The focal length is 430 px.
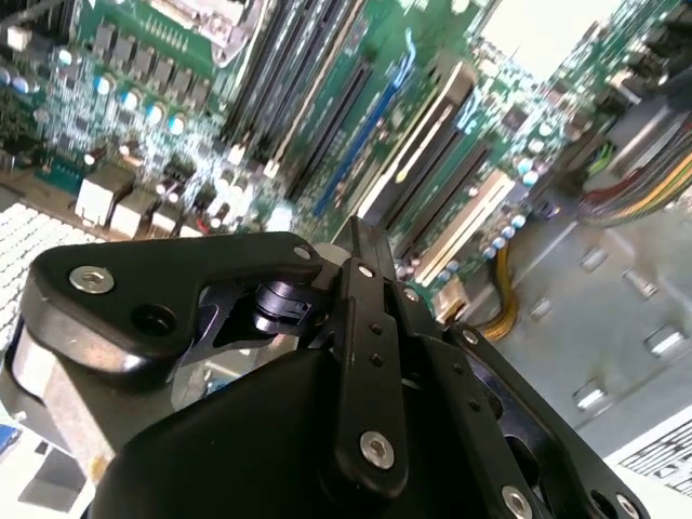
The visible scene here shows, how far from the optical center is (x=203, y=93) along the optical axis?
0.752 feet

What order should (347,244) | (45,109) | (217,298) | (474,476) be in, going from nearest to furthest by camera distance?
1. (474,476)
2. (217,298)
3. (347,244)
4. (45,109)

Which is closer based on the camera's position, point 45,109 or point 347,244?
point 347,244

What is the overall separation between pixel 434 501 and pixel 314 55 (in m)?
0.214

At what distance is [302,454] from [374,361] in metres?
0.024

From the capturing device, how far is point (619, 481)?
0.087 m

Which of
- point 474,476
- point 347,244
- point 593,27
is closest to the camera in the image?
point 474,476

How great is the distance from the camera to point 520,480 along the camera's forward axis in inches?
2.69

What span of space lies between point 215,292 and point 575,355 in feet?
0.599

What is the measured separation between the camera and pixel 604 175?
0.235 meters

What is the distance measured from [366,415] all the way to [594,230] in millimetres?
209

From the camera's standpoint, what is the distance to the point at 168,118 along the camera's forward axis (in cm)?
24.0

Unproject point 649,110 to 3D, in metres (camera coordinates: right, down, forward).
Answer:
(0.159, -0.077, 0.221)

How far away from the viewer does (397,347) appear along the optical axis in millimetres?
89

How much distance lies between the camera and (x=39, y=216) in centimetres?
23.2

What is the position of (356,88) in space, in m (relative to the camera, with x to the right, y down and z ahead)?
(0.006, -0.092, 0.229)

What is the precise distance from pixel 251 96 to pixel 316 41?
46 mm

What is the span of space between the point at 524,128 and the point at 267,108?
0.476ft

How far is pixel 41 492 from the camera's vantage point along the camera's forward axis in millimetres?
249

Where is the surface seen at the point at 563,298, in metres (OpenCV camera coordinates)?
(0.116, 0.021, 0.225)

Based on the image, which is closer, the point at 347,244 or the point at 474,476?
the point at 474,476

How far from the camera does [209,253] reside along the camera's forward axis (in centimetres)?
9.3

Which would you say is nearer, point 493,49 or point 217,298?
point 217,298
